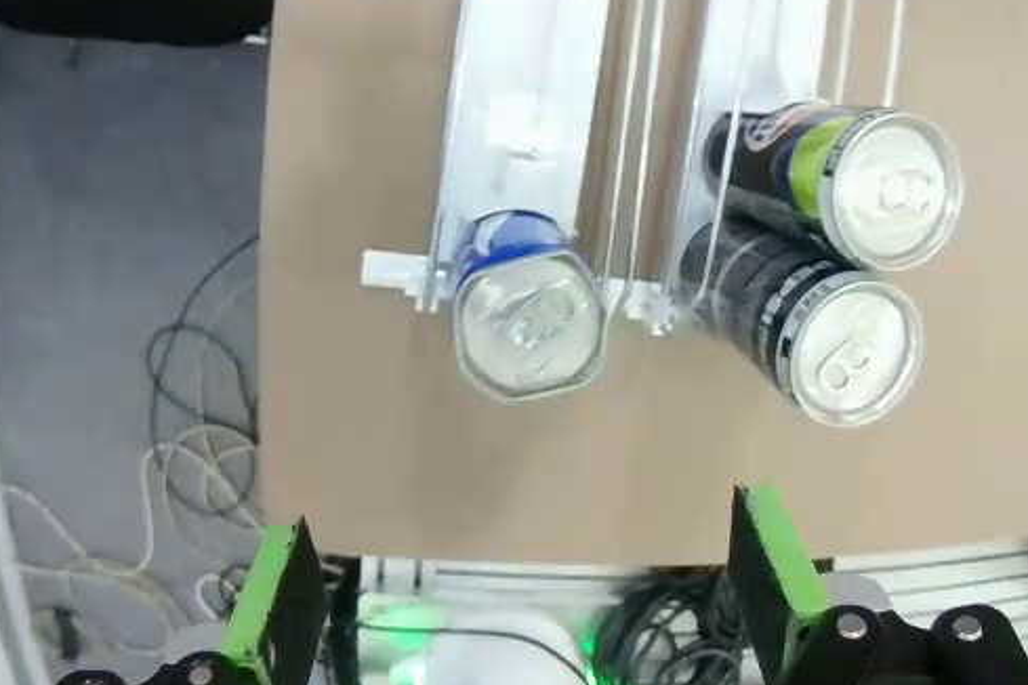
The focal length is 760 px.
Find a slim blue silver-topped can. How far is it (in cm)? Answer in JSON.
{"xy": [530, 320], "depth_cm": 24.1}
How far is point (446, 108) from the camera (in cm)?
35.7
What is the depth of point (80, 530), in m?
1.388
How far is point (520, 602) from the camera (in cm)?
58.3
